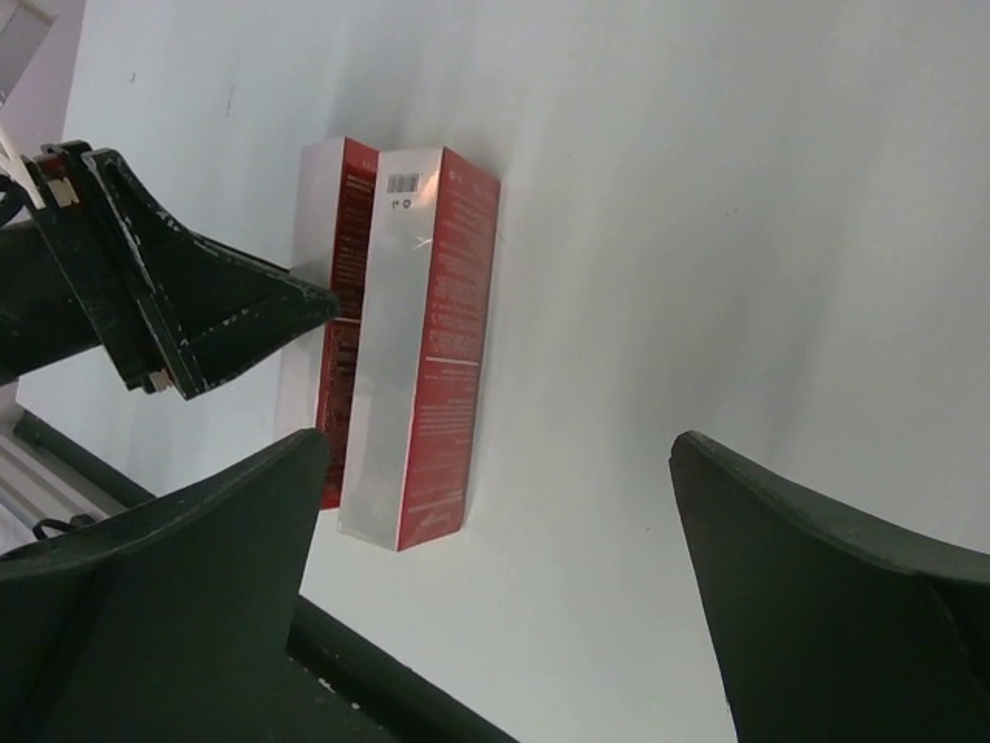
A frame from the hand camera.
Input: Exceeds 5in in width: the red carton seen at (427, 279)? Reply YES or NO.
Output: NO.
